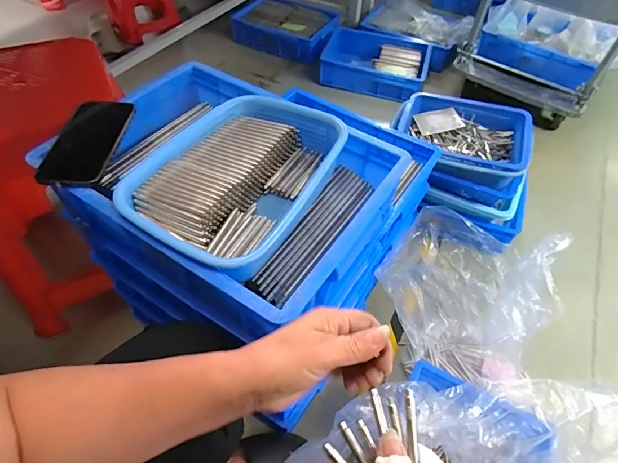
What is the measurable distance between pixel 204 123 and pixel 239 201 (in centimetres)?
13.7

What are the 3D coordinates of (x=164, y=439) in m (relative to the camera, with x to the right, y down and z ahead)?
(-0.113, 0.163, 0.304)

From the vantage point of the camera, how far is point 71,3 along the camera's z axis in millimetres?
1933

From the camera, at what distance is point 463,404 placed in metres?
0.52

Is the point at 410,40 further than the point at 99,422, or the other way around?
the point at 410,40

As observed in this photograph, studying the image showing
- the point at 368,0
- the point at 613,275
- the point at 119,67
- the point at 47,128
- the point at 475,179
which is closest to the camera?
the point at 47,128

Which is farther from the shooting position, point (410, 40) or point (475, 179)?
point (410, 40)

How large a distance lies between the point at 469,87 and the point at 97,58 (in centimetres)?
131.5

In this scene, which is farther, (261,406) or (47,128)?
(47,128)

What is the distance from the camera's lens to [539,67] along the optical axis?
132.6 cm

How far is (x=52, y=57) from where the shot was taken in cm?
74.4

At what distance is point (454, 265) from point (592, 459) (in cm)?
51.7

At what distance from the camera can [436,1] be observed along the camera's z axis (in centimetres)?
199.5

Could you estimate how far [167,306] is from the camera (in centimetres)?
67.2

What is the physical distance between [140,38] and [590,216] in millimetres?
1882

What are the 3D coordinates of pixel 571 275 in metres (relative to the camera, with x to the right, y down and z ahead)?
(0.696, 0.117, 1.030)

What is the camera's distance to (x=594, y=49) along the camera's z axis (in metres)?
1.26

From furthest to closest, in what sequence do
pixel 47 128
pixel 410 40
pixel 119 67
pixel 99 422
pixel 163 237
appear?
1. pixel 410 40
2. pixel 119 67
3. pixel 47 128
4. pixel 163 237
5. pixel 99 422

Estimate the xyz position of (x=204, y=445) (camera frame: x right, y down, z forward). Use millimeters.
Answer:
(-101, 207, 376)

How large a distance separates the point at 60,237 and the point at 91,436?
4.273 ft

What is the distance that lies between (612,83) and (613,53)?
26.83 inches

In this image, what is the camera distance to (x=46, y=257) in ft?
4.61

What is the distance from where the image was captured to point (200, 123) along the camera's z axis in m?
0.55
